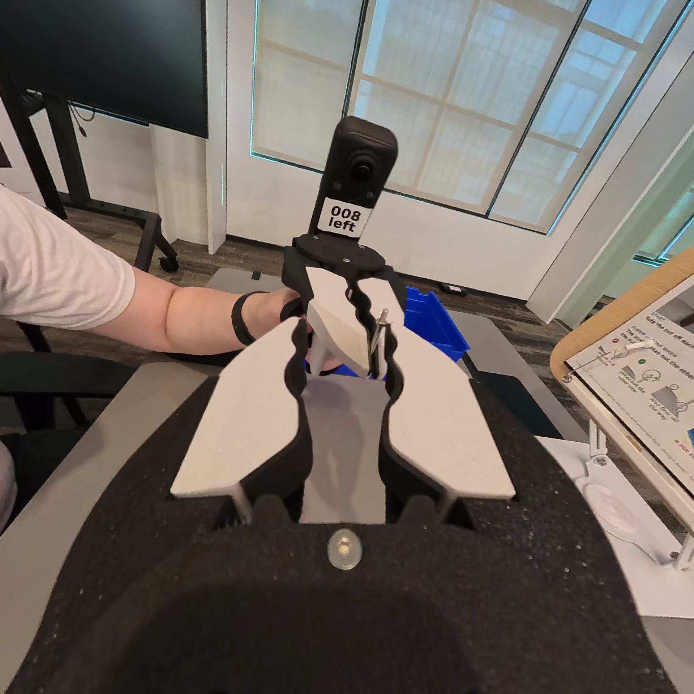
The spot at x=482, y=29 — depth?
2142 millimetres
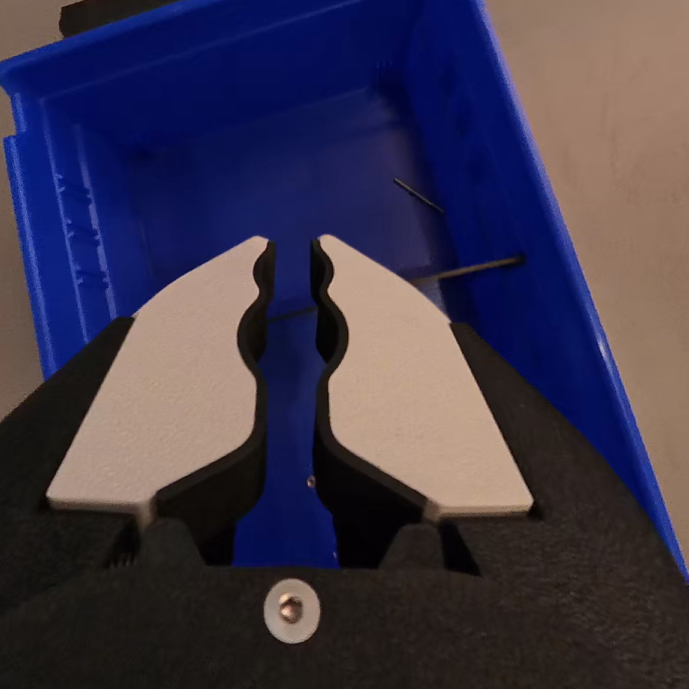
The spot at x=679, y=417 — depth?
291 millimetres
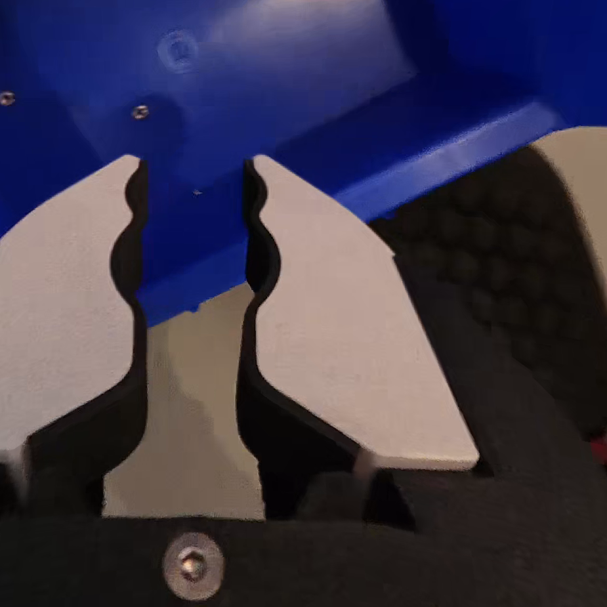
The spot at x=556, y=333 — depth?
267 millimetres
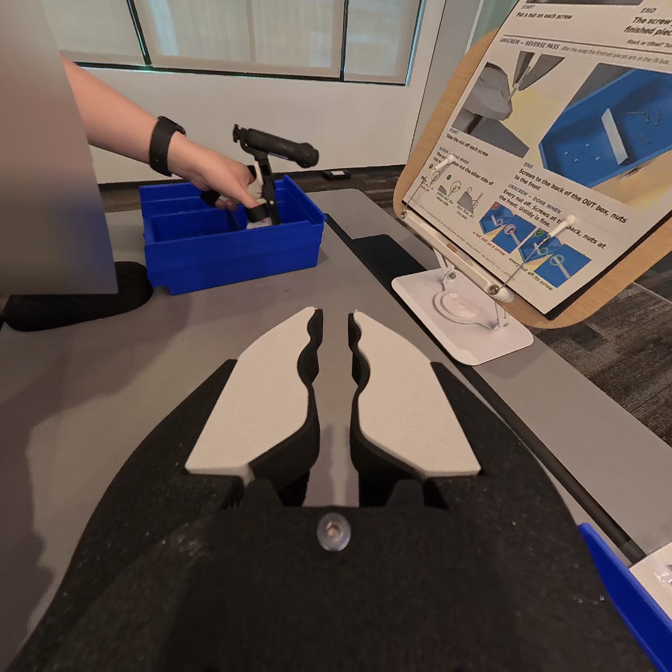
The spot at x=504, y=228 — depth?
327 millimetres
